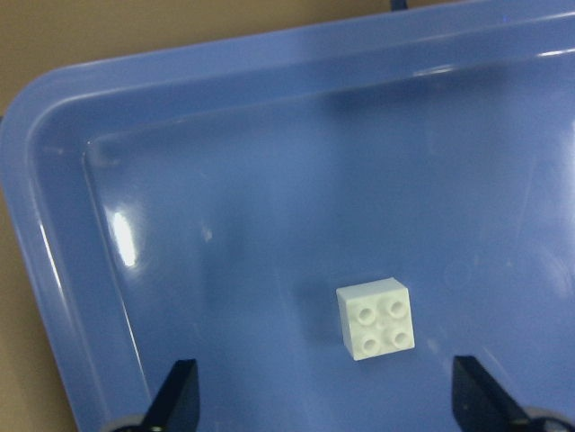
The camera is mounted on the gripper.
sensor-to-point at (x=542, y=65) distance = 22 centimetres.
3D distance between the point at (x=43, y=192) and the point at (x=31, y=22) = 8 centimetres.
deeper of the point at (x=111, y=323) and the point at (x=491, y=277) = The point at (x=491, y=277).
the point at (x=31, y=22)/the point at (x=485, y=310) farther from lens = The point at (x=485, y=310).
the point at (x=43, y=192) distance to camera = 17 centimetres.
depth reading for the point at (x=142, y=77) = 17 centimetres.
